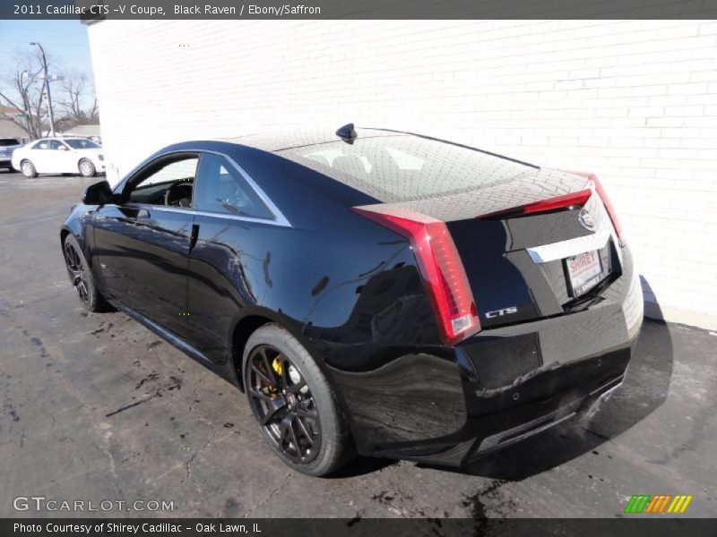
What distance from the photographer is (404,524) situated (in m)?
2.05

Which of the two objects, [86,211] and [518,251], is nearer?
[518,251]

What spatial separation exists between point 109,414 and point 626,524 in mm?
2711

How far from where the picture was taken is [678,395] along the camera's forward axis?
2.92 metres

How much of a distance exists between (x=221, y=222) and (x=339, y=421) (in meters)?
1.21

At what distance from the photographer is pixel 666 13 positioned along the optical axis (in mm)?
3598

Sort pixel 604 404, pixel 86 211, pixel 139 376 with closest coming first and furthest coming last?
1. pixel 604 404
2. pixel 139 376
3. pixel 86 211

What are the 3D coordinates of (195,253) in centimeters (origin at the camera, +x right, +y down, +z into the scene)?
(-90, -8, 271)

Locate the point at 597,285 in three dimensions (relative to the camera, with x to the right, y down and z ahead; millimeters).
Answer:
(1026, 71, 2115)

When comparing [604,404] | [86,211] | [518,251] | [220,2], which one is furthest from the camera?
[220,2]

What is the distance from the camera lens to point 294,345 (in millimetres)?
2152

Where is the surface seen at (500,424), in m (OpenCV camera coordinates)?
(0.52, 0.57, 1.80)

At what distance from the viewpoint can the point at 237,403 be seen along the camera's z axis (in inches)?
118

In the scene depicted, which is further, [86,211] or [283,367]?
[86,211]

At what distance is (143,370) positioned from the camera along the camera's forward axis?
11.2 ft

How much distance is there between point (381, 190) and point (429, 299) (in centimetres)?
65

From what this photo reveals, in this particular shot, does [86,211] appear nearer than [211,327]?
No

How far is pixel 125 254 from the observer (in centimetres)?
350

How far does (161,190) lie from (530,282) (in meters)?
3.17

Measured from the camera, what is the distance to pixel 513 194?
2.11 m

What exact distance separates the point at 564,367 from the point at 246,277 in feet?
4.73

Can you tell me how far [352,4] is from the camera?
566 centimetres

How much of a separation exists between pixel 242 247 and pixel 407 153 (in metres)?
1.08
